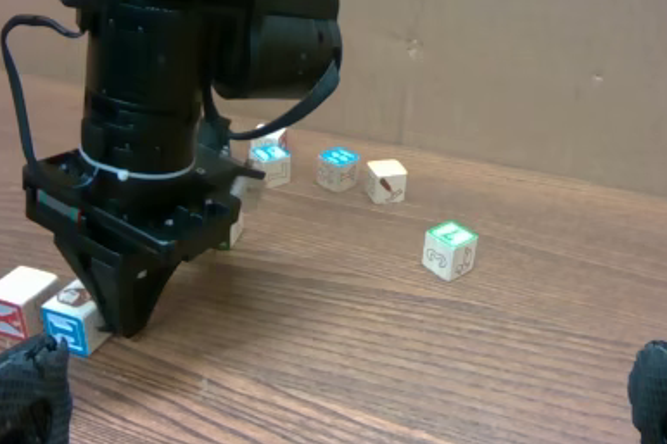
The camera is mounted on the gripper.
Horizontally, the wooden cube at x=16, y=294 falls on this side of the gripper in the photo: left
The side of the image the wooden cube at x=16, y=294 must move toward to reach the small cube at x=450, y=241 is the right.
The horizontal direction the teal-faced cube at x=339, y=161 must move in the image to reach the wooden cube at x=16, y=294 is left.
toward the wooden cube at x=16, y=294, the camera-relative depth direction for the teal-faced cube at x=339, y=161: closer
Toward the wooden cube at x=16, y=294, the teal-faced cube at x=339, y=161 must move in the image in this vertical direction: down.
